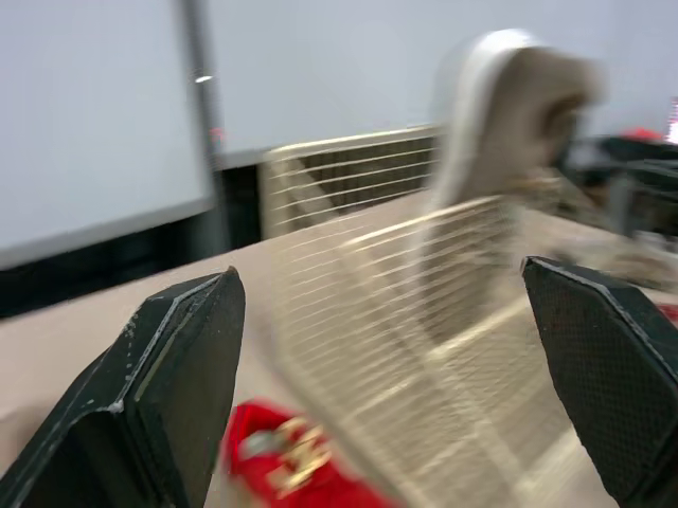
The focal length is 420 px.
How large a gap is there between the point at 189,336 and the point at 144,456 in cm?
1.8

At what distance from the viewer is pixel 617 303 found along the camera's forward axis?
69 mm

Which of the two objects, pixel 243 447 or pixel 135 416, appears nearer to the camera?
pixel 135 416

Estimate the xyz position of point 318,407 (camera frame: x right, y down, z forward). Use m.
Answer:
(-0.020, 0.131, 0.351)

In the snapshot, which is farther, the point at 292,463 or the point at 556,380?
the point at 292,463

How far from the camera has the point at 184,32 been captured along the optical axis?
0.64m

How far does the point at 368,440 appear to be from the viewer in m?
0.32

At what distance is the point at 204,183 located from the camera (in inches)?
29.36

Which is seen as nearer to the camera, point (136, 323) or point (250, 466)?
point (136, 323)

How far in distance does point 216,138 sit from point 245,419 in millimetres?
608

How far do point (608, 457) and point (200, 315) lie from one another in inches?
2.91

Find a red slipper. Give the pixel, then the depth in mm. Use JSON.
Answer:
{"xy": [287, 466], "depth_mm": 257}

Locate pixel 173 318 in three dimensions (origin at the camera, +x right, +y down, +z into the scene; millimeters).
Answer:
(-28, 11, 69)

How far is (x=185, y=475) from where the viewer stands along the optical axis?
6.4 centimetres

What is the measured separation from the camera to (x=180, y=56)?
652mm

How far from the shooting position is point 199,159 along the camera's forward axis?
724mm

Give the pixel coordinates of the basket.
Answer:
(424,296)

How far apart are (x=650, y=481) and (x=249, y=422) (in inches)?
10.70

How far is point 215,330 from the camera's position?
0.08 metres
